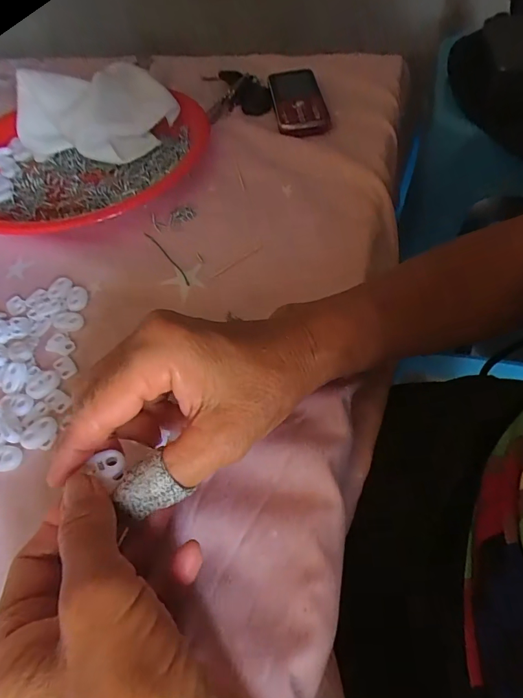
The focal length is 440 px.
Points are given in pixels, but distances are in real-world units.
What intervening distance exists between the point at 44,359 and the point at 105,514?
17.0cm

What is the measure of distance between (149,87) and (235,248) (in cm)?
21.9

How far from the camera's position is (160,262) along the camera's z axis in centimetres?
35.0

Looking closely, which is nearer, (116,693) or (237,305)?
(116,693)

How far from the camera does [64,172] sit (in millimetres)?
425

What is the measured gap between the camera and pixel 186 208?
0.383 metres

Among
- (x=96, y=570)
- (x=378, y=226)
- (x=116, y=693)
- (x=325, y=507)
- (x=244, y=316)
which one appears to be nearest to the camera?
(x=116, y=693)

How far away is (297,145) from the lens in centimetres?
42.9

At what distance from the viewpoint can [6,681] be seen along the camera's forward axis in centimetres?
14.2

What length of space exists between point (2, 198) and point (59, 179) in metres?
0.056

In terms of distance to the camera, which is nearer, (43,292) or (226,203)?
(43,292)

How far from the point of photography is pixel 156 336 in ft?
0.625

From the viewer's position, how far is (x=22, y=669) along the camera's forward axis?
14.4cm

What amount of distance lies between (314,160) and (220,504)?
1.065 feet

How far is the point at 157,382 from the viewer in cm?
19.3

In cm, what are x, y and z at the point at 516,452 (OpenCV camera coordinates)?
(13.0, 5.3, 22.2)

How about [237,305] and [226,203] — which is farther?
[226,203]

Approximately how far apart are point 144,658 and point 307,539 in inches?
4.12

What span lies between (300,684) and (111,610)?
0.333ft

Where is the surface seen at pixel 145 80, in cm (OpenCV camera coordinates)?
(-11.7, -27.3, 44.3)

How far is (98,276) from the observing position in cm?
34.5

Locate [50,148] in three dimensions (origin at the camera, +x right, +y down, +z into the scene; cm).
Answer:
(-21.1, -20.1, 43.6)

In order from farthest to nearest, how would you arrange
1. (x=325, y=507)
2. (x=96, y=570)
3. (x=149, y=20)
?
1. (x=149, y=20)
2. (x=325, y=507)
3. (x=96, y=570)
